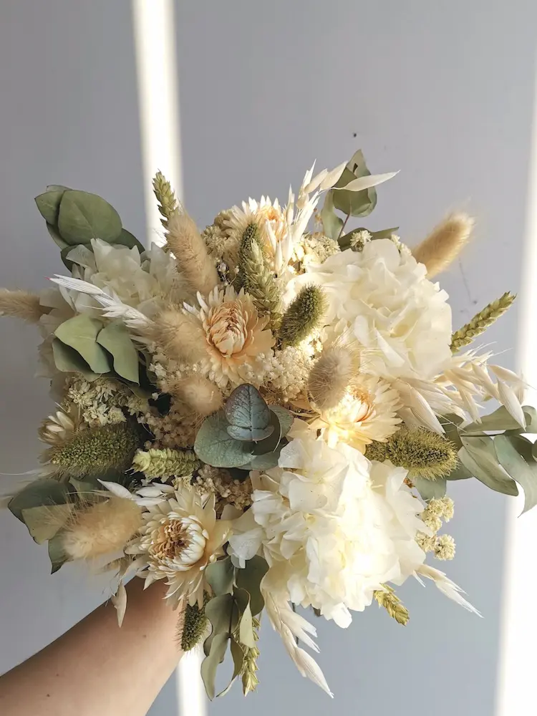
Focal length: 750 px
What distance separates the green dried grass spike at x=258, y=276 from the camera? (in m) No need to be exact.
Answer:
0.40 m
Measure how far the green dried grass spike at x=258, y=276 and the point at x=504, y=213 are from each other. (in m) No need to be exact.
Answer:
0.31 m
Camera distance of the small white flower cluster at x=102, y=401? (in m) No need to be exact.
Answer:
0.44 m
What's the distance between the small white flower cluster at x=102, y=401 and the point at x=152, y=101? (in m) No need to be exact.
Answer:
0.30 m
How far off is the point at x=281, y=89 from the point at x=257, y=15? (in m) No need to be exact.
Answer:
0.06 m
